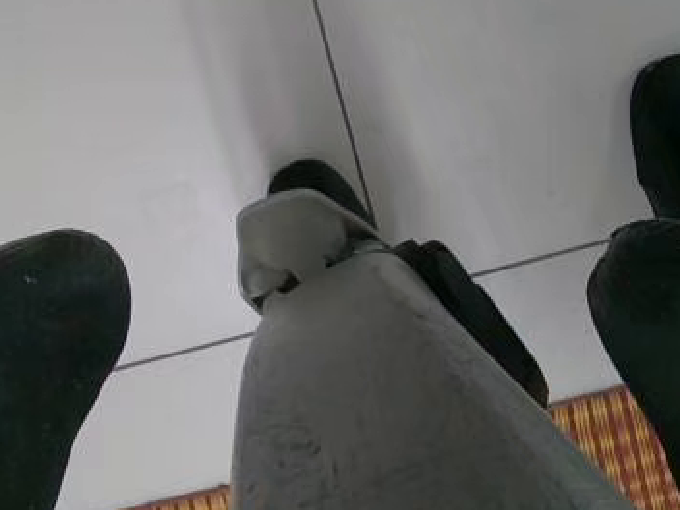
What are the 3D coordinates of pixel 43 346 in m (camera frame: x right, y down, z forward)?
(-0.030, 0.009, 0.077)

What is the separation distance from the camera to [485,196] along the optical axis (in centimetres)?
61.2

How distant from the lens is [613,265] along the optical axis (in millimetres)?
102

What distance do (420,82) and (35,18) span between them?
0.296m

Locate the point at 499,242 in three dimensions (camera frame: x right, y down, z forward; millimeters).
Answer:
(123, -10, 618)

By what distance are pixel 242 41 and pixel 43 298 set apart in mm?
534

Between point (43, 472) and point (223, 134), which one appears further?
point (223, 134)

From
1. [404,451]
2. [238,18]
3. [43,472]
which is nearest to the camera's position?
[43,472]

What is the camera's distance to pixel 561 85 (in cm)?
60.2

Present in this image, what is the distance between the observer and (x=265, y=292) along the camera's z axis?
329 mm

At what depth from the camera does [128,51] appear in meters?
0.583

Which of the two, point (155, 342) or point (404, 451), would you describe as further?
point (155, 342)

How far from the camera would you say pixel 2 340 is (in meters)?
0.071

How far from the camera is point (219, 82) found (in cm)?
58.9

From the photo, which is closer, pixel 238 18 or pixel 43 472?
pixel 43 472

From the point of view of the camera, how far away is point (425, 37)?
59.1cm

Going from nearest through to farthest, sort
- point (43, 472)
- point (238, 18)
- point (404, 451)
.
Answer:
1. point (43, 472)
2. point (404, 451)
3. point (238, 18)

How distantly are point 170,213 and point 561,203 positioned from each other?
302mm

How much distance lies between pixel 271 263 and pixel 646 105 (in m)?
0.392

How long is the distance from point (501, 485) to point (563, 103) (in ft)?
1.740

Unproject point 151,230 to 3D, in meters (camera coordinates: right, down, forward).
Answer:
(-0.146, -0.019, 0.604)

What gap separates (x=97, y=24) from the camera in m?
0.578

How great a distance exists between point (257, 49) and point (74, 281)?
0.526 metres
